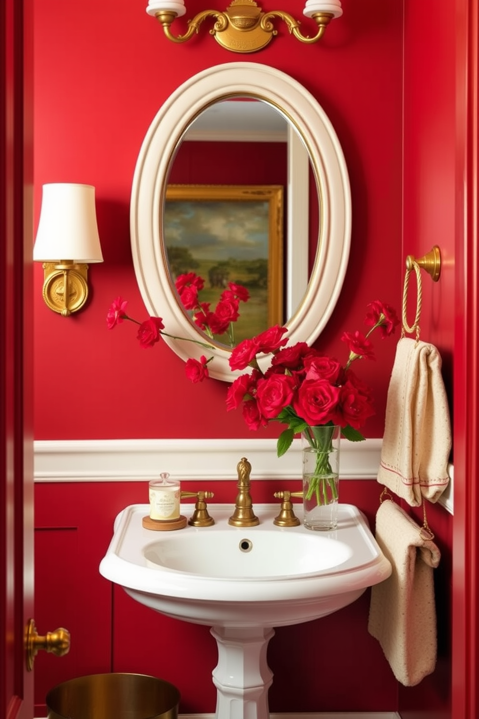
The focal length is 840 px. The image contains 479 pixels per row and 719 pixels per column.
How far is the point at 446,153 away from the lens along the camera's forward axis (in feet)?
6.06

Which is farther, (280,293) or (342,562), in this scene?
(280,293)

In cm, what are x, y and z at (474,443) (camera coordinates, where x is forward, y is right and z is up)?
(128, 36, -13)

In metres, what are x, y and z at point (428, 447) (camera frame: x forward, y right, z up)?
(1.86, 0.42, -0.19)

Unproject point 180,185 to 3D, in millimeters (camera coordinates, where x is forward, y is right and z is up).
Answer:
(2188, -153, 451)

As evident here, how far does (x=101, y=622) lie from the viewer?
2.23 m

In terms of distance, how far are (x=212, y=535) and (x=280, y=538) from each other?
165 millimetres

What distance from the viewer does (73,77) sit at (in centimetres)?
220

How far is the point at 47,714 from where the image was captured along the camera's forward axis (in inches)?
88.1

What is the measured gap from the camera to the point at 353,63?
2230 millimetres

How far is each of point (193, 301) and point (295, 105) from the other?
0.58 meters

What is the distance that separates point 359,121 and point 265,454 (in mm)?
919

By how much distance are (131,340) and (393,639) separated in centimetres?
99

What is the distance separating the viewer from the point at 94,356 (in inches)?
87.9

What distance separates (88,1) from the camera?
7.21 ft

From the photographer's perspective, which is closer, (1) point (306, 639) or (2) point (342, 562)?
(2) point (342, 562)

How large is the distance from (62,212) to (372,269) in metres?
0.82

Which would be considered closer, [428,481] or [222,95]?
[428,481]

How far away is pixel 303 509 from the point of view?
2.15 m

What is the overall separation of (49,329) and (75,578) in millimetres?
660

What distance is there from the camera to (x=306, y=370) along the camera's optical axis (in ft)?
6.49
